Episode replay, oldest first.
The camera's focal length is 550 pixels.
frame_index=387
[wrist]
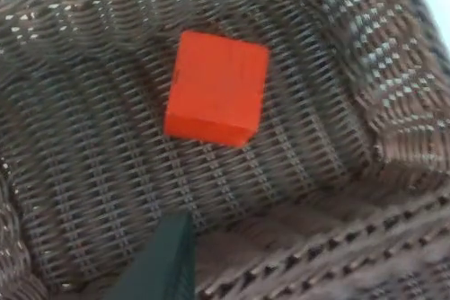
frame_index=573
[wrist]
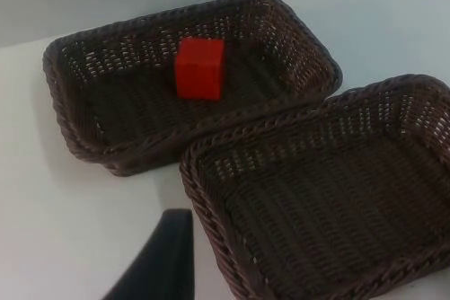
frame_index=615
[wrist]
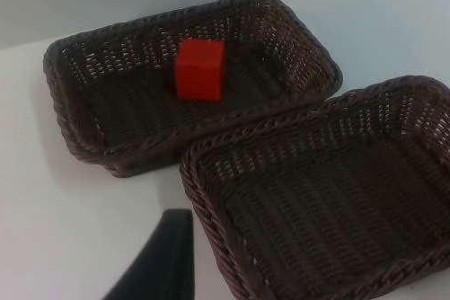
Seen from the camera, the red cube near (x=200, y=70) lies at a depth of 57.9 cm.
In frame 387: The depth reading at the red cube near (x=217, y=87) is 29.2 cm.
